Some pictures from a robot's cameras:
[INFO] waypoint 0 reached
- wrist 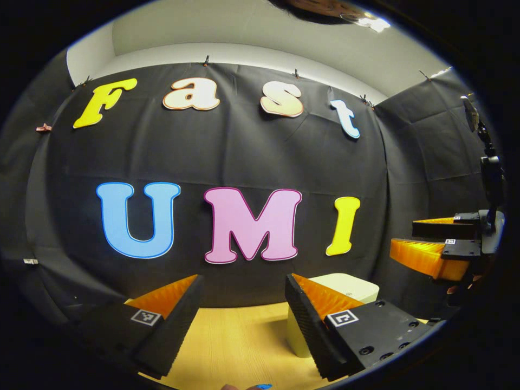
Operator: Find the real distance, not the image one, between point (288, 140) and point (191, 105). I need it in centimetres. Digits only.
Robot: 42.7
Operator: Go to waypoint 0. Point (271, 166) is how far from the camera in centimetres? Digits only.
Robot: 64.2
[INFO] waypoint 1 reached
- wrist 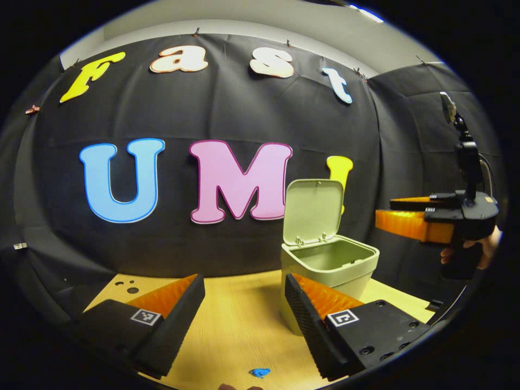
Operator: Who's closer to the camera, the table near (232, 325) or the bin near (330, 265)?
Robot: table
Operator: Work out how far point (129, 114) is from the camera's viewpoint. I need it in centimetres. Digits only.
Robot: 40.3
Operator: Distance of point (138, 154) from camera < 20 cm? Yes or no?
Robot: no
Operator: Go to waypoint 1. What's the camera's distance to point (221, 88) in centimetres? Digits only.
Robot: 50.6
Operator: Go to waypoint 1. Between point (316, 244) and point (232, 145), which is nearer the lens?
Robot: point (316, 244)
